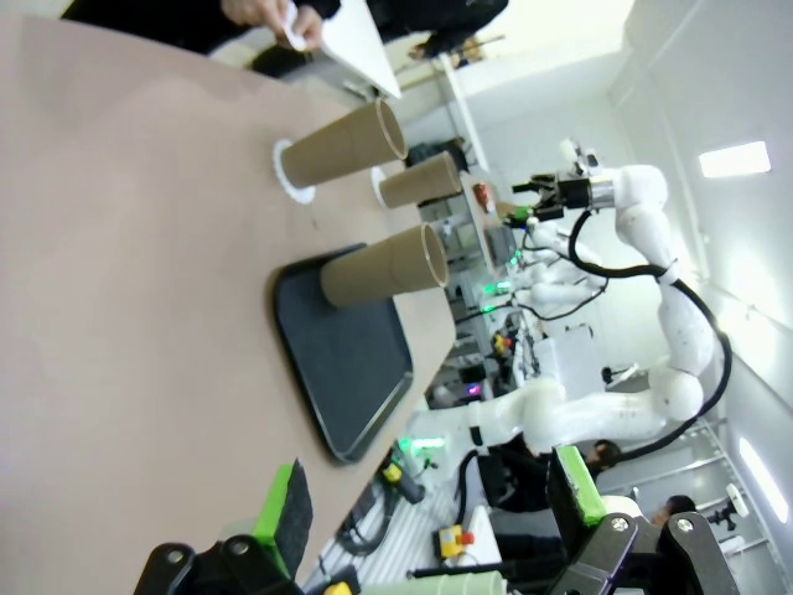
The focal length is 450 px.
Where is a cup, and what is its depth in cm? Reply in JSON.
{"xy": [405, 263], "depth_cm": 55.6}
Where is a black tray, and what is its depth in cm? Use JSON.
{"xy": [348, 353], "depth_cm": 63.6}
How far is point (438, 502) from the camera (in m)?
1.173
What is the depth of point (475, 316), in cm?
238.2
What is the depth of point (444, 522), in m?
1.176
